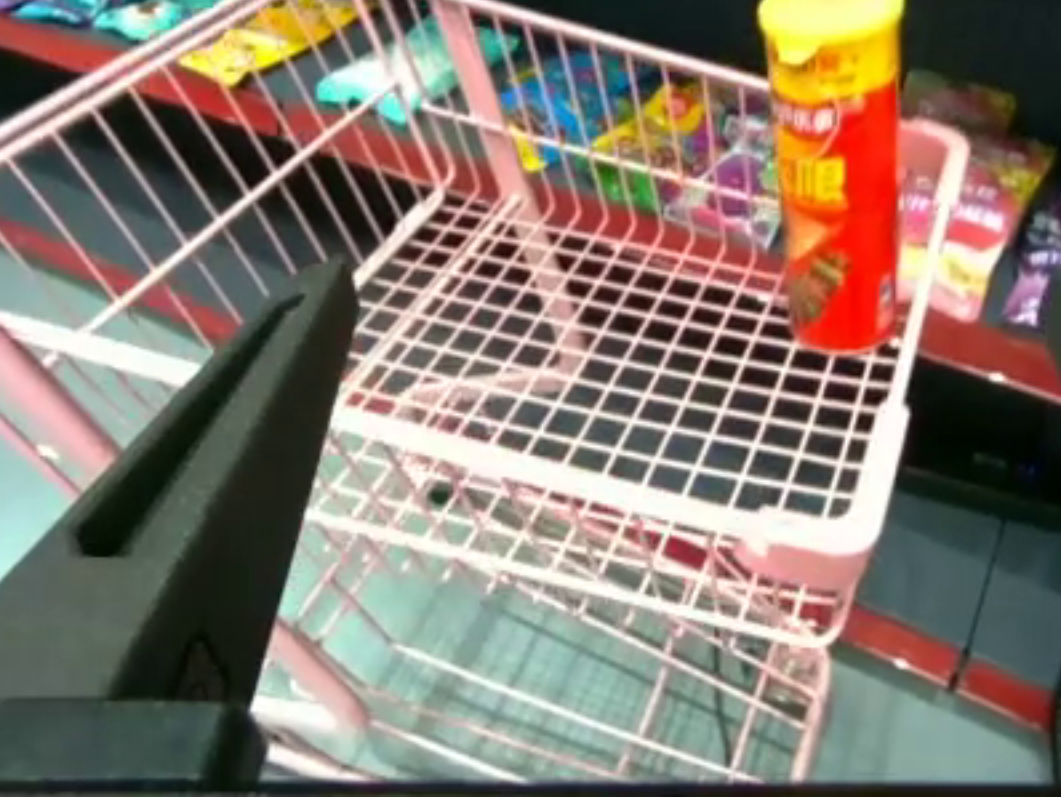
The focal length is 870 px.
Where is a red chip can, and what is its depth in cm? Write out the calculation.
Pixel: (833, 11)
Edges: (777, 162), (897, 162)
Span in pixels = 897 - 777 = 120 px
Physical span ≈ 6.3 cm
Depth = focal length · physical span / span in pixels = 870 · 6.3 / 120 = 45.7 cm
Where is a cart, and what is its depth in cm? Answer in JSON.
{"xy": [459, 587], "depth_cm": 110.0}
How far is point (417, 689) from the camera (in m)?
1.012
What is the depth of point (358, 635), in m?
1.054
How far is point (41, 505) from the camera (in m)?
1.350
